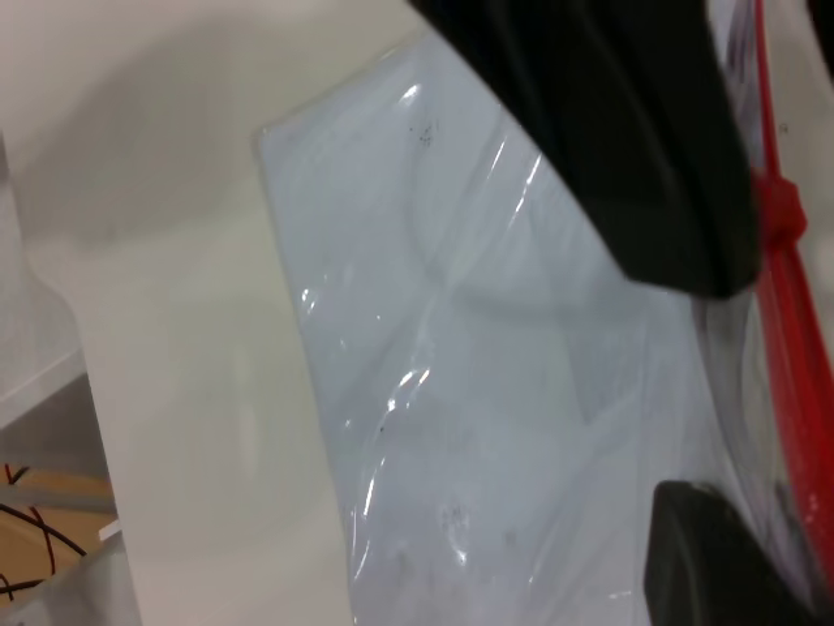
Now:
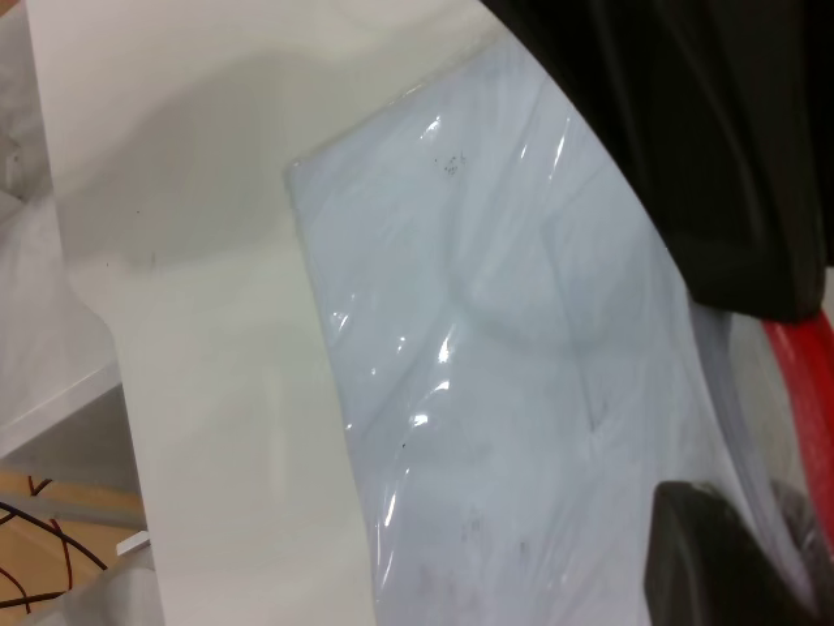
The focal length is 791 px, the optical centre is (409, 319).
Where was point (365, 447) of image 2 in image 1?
[340, 433]
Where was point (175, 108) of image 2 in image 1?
[135, 74]
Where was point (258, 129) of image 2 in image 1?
[223, 96]
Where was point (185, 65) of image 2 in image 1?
[145, 28]
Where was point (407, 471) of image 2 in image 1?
[383, 460]
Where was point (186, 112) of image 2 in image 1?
[147, 78]
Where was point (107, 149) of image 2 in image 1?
[64, 118]
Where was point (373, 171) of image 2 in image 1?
[345, 140]
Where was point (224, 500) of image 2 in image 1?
[194, 488]
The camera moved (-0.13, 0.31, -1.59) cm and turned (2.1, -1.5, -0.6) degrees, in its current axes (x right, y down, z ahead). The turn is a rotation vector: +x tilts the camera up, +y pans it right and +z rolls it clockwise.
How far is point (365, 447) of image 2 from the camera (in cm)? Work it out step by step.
Match in image 1: (340, 433)
Lens distortion: small
Without the rotation = (340, 433) rotated by (-2.1, 1.5, 0.6) degrees = (359, 462)
Disparity in y = 462 - 447 = 15 px
Pixels from centre = 462 - 319 = 143 px
Depth = (focal length · move down - pixels from centre · move ahead) / disparity = (791 · 0.31 - 143 · (-1.59)) / 15 = (245.21 - (-227.37)) / 15 = 472.58 / 15 = 31.5 cm
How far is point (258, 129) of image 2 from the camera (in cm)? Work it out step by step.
Match in image 1: (223, 96)
Lens distortion: small
Without the rotation = (223, 96) rotated by (-2.1, 1.5, 0.6) degrees = (249, 126)
Disparity in x = 249 - 258 = -9 px, too small to triangulate
Estimated depth ≈ 41.3 cm
